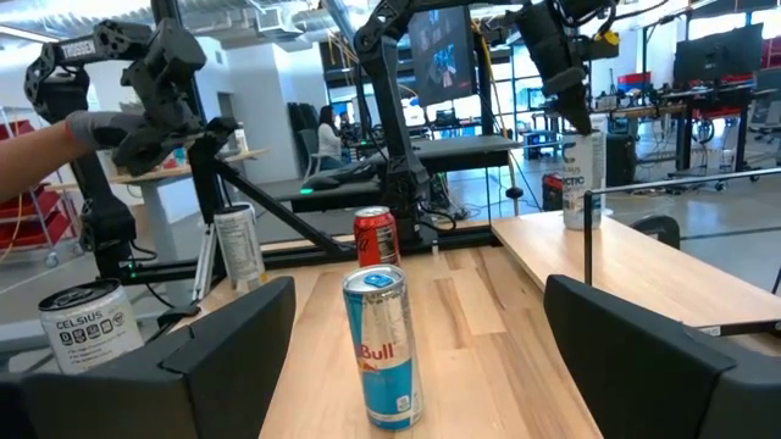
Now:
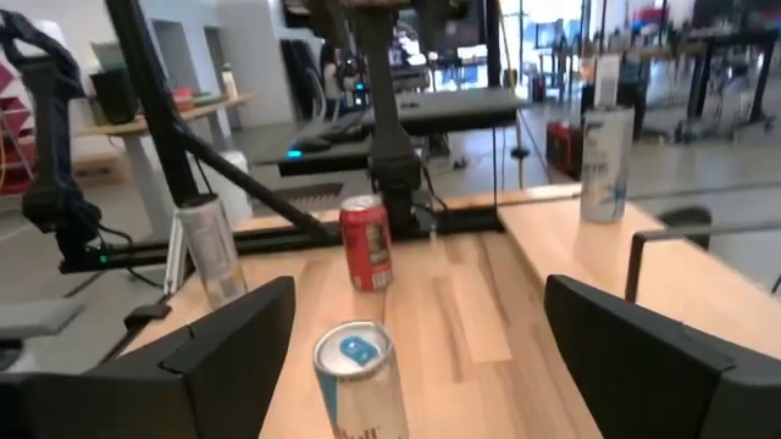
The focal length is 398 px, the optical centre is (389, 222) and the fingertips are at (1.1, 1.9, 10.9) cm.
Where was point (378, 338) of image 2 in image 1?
[394, 274]
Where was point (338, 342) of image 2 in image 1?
[362, 278]
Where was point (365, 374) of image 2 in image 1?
[385, 294]
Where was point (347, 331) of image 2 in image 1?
[368, 271]
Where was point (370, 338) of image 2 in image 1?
[387, 274]
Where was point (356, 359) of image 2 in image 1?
[377, 285]
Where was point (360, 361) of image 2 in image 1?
[380, 286]
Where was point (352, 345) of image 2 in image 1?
[373, 278]
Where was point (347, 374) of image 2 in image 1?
[371, 293]
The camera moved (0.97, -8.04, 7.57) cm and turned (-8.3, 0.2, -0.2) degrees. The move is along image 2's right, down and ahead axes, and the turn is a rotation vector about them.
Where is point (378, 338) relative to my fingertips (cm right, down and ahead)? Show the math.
Match in image 1: (394, 274)
Lens distortion: small
With the camera's turn undone = (394, 274) rotated by (8.3, -0.2, 0.2) degrees = (392, 216)
Parallax in y = 216 − 338 = -122 px
Pixels from centre = 216 − 222 = -6 px
Depth = (focal length × move down − pixels from centre × move ahead) ÷ parallax = (398 × (-8.04) − (-6) × 7.57) ÷ (-122) = (-3199.92 − (-45.42)) ÷ (-122) = -3154.5 ÷ (-122) = 25.9 cm
Right of the camera = (x − centre x) × depth ÷ focal length = (378 − 389) × 25.9 ÷ 398 = -0.7 cm
Down from the camera = (y − centre y) × depth ÷ focal length = (338 − 222) × 25.9 ÷ 398 = 7.5 cm
Offset = (right, down, depth) − fingertips = (-0.7, 7.5, 25.9) − (1.1, 1.9, 10.9) = (-1.8, 5.6, 15.0) cm
Between the fingers? no
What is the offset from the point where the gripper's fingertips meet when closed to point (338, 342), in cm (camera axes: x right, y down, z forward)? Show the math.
Match in image 1: (362, 278)
Lens distortion: small
With the camera's turn undone = (362, 278) rotated by (8.3, -0.2, 0.2) degrees = (361, 220)
Parallax in y = 220 − 342 = -122 px
Pixels from centre = 220 − 222 = -2 px
Depth = (focal length × move down − pixels from centre × move ahead) ÷ parallax = (398 × (-8.04) − (-2) × 7.57) ÷ (-122) = (-3199.92 − (-15.14)) ÷ (-122) = -3184.78 ÷ (-122) = 26.1 cm
Right of the camera = (x − centre x) × depth ÷ focal length = (338 − 389) × 26.1 ÷ 398 = -3.3 cm
Down from the camera = (y − centre y) × depth ÷ focal length = (342 − 222) × 26.1 ÷ 398 = 7.9 cm
Offset = (right, down, depth) − fingertips = (-3.3, 7.9, 26.1) − (1.1, 1.9, 10.9) = (-4.4, 6.0, 15.2) cm
Between the fingers? no
